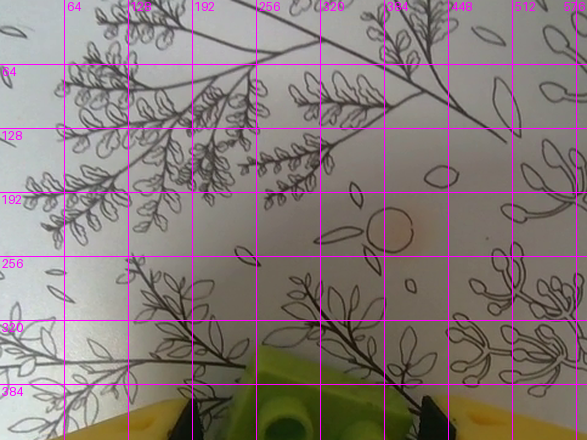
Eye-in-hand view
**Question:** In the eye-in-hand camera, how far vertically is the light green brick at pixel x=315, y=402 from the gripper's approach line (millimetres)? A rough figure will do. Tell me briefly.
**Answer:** That's 10 millimetres up, gripper frame.

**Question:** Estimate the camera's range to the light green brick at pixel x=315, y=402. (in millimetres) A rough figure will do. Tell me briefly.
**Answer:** 84 millimetres.

